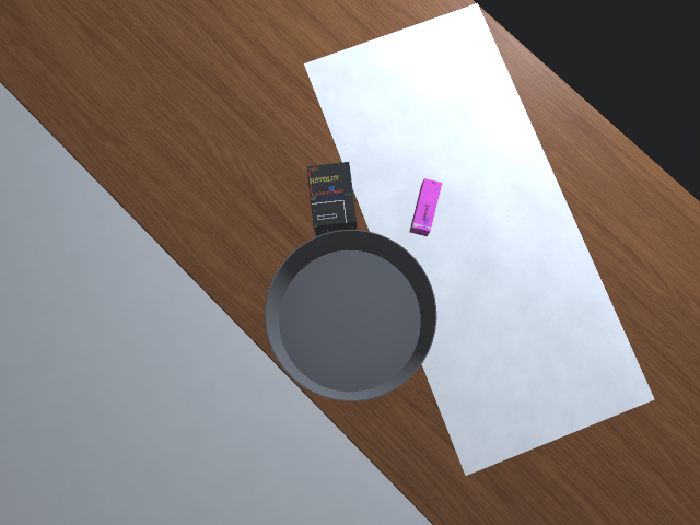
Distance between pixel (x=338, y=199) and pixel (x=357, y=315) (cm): 17.9 centimeters
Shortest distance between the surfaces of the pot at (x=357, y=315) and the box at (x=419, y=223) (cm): 4.9 centimeters
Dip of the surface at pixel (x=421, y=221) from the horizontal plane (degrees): 0°
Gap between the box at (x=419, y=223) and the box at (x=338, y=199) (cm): 7.7 centimeters
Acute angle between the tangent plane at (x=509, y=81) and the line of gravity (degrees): 89°
